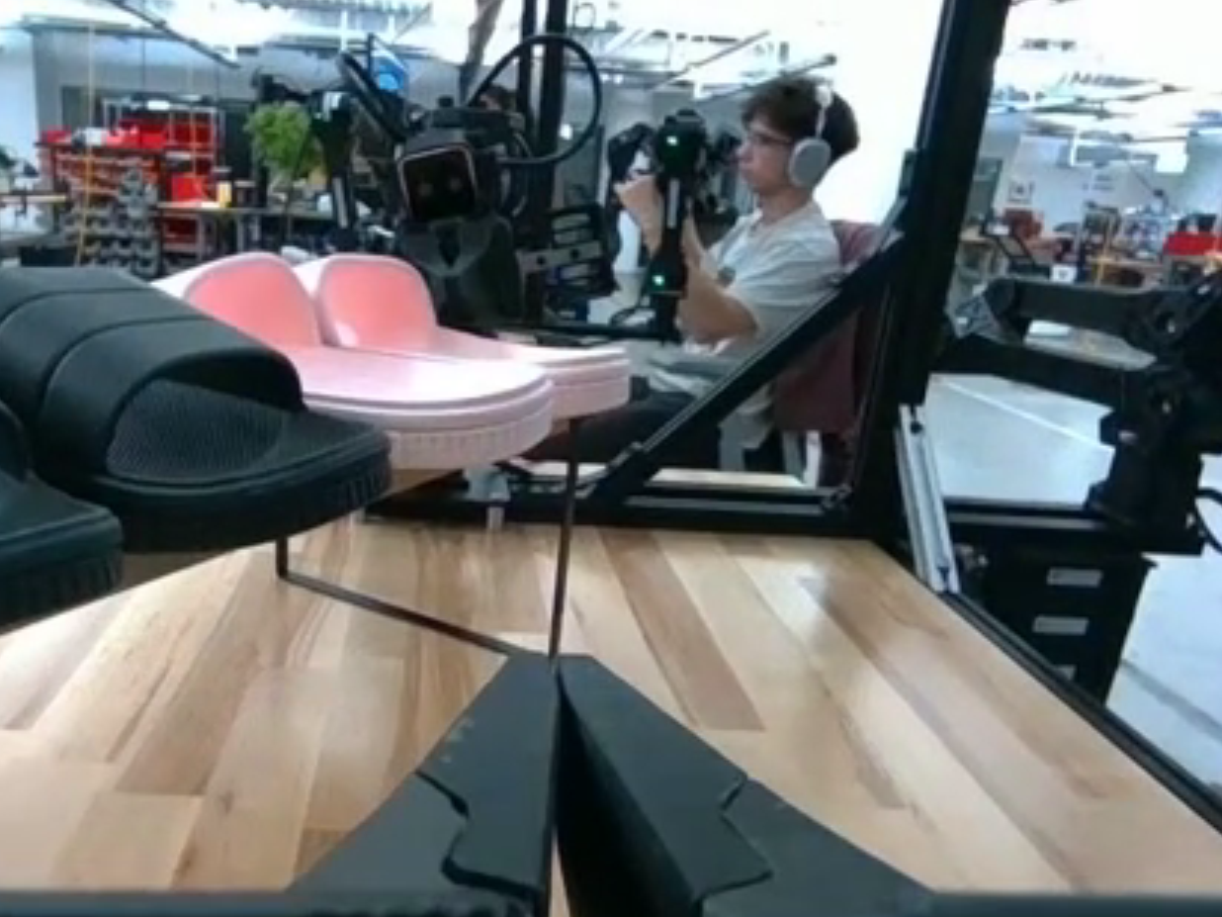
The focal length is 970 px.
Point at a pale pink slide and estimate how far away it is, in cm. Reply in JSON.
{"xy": [366, 289], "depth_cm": 46.9}
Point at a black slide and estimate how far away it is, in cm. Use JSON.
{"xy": [182, 437], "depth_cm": 26.7}
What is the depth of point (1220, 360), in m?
0.761
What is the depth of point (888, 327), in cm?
74.5
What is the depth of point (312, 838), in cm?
39.1
